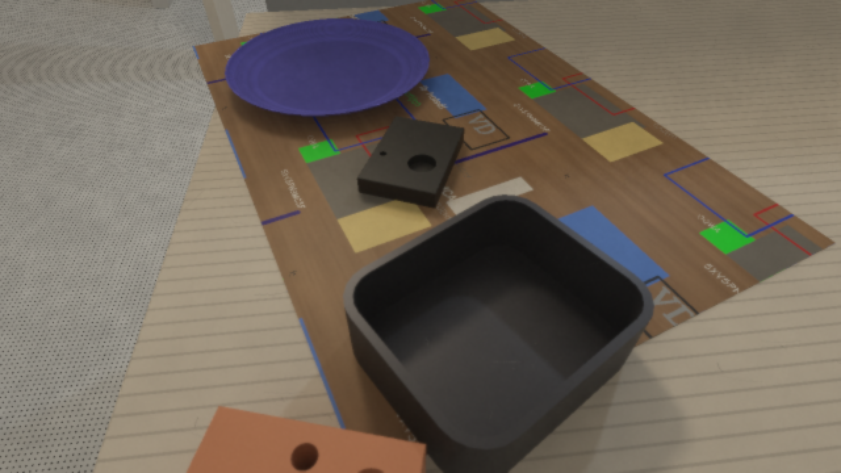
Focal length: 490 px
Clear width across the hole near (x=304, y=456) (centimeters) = 1.1
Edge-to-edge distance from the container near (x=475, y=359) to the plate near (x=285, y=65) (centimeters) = 16.5
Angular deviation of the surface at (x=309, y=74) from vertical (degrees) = 90
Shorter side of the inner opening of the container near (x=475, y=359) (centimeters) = 10.1
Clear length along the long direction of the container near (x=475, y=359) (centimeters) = 11.9
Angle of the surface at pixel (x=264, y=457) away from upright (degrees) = 90
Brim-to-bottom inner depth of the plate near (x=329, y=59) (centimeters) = 1.3
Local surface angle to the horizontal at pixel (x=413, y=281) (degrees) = 90
